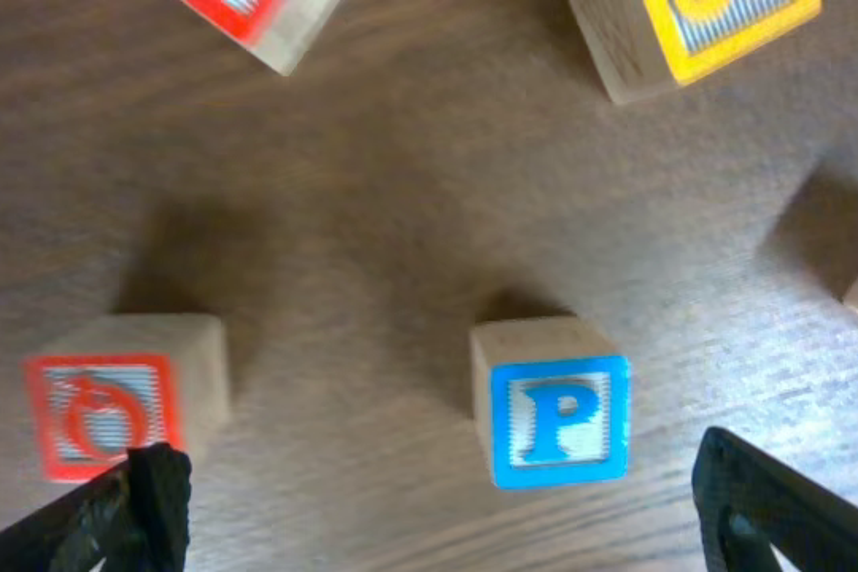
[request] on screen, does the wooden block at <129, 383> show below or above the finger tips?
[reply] The wooden block at <129, 383> appears above the finger tips in the image.
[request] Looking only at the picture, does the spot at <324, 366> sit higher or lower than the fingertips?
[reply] In the picture, the spot at <324, 366> appears higher than the fingertips.
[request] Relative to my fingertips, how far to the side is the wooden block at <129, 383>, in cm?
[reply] For the wooden block at <129, 383>: 6.2 centimeters to the left.
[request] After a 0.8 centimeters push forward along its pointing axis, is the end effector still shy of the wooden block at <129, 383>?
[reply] Yes.
